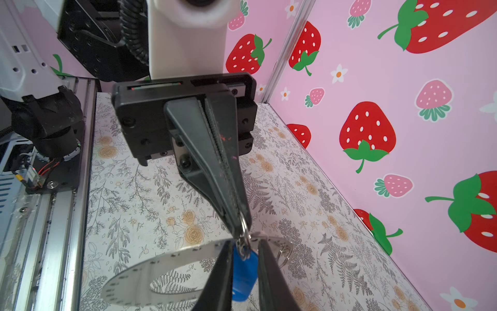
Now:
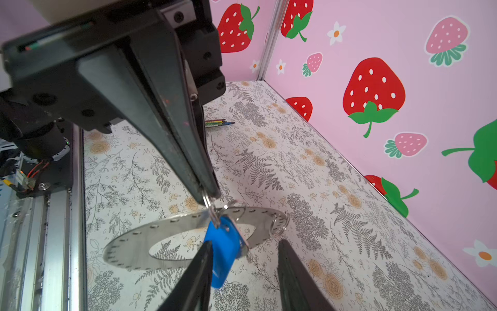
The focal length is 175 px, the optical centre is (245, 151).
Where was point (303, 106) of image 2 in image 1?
[302, 134]
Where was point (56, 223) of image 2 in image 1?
[59, 222]
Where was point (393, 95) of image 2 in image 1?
[385, 138]
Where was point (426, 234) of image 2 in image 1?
[407, 275]
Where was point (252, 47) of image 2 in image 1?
[261, 72]
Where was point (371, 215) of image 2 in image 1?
[357, 249]
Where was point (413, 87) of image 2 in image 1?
[403, 134]
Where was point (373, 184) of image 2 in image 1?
[362, 219]
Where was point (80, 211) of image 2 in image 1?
[82, 213]
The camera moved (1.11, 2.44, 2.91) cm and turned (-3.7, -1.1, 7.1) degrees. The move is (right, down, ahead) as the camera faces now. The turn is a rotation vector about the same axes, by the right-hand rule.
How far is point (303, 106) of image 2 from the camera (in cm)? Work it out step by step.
Same point in image 1: (302, 134)
Lens distortion: small
With the camera's turn undone = (302, 134) rotated by (3.7, 1.1, -7.1) degrees = (303, 115)
Shift in y = 115 - 106 = 9 px, too small to triangulate
Estimated depth ≈ 75.5 cm
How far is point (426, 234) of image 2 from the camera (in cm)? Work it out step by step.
Same point in image 1: (407, 275)
Lens distortion: small, but non-square pixels can throw off triangulation
Estimated depth ≈ 49.2 cm
